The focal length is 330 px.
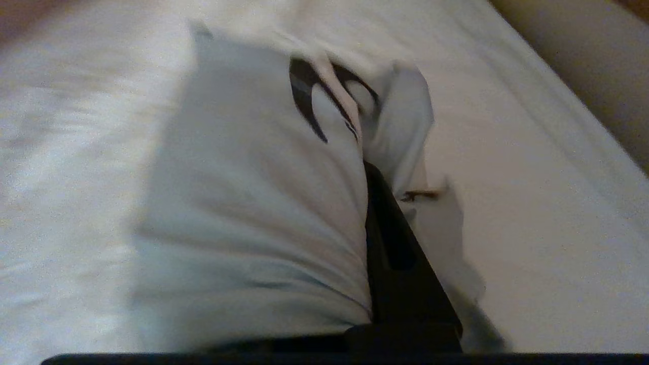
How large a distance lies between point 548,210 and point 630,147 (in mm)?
170

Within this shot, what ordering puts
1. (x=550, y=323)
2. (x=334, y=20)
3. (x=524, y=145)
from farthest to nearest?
1. (x=334, y=20)
2. (x=524, y=145)
3. (x=550, y=323)

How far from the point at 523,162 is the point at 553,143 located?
0.053 m

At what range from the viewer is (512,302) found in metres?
0.397

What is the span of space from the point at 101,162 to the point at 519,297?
1040 mm

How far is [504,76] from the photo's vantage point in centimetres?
54.7

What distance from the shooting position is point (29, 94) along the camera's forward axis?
3.297 feet

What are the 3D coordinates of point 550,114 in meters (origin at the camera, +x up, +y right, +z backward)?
(0.106, 0.344, -0.490)

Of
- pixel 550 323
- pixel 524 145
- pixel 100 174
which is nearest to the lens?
pixel 550 323

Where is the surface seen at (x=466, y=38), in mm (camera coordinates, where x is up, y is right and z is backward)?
(277, 269, -615)

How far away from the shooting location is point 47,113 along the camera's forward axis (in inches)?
38.03

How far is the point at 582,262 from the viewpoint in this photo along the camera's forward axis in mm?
397

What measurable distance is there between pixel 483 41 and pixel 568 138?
247 millimetres

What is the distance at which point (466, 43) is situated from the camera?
60.9cm

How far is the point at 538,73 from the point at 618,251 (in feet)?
0.986

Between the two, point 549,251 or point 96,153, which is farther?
point 96,153

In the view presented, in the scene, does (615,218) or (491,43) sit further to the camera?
(491,43)

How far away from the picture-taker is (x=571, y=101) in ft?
1.613

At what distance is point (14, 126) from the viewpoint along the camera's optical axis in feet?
3.106

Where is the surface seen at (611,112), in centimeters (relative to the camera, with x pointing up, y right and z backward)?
(10.8, 43.0, -48.2)

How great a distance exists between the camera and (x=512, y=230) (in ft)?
1.427

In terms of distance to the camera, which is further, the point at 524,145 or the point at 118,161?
the point at 118,161

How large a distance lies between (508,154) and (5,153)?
1266 millimetres
